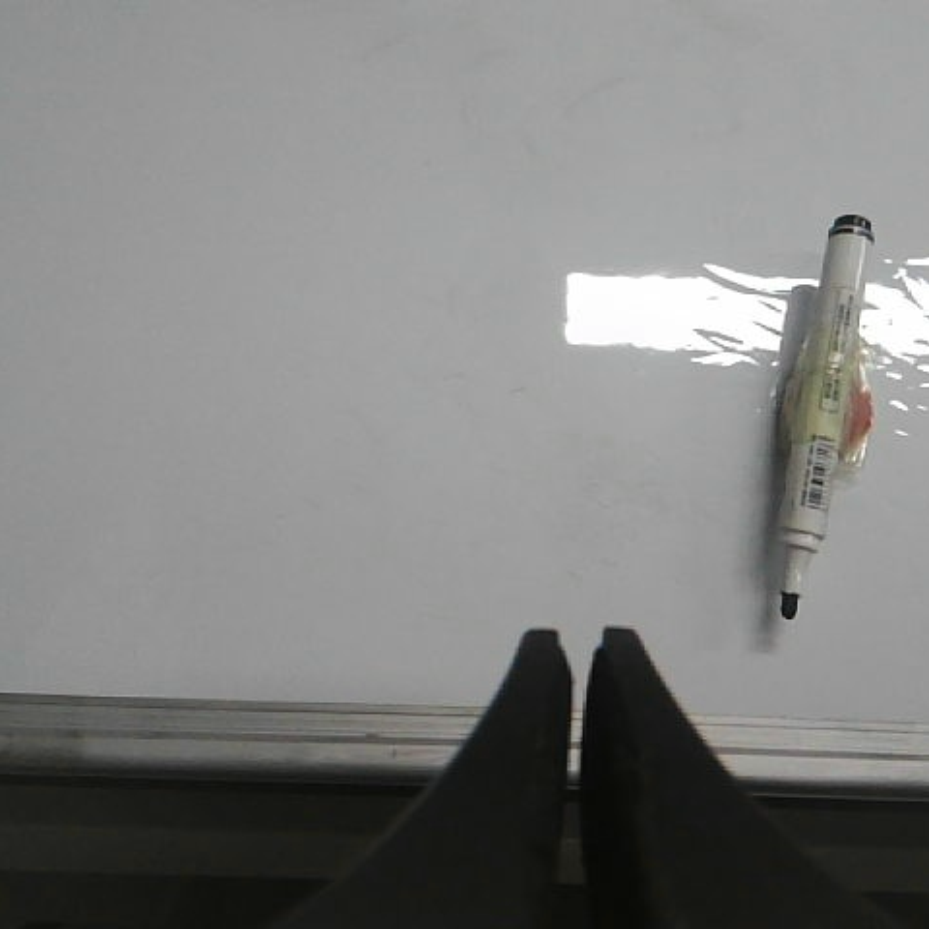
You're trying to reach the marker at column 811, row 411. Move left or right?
Right for the marker at column 811, row 411.

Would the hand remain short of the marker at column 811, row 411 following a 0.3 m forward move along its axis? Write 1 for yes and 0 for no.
0

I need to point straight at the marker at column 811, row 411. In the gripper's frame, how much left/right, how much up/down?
The gripper should go 0.081 m to the right and 0.037 m down.

